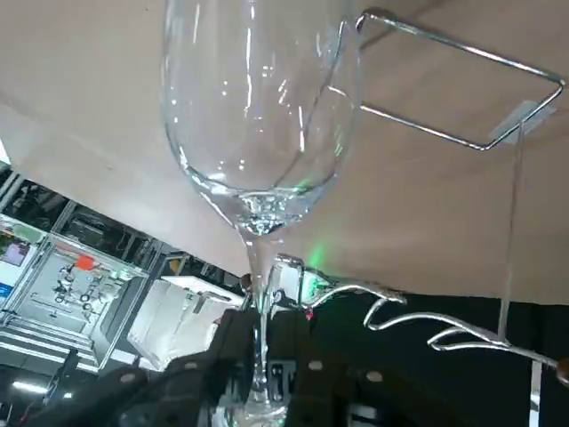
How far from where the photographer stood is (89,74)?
1.816 feet

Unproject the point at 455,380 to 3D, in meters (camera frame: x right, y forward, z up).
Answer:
(0.583, 1.181, -0.565)

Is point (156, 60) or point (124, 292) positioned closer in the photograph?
point (156, 60)

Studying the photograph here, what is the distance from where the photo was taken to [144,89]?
21.30 inches

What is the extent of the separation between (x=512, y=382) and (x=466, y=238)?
885 millimetres

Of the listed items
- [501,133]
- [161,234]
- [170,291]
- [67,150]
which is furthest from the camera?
[170,291]

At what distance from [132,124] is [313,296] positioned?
0.812m

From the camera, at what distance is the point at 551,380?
113.6 cm

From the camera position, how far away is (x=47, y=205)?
13.587 ft

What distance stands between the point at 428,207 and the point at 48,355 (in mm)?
5640

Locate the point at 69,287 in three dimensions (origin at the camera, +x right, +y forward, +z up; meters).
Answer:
(-3.130, 4.907, -1.017)

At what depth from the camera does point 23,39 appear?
527mm

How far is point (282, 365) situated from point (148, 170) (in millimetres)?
834

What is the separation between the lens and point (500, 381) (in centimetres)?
118.4

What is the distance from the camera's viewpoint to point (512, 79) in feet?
1.059

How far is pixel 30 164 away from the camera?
45.94 inches

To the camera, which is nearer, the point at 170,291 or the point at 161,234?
the point at 161,234
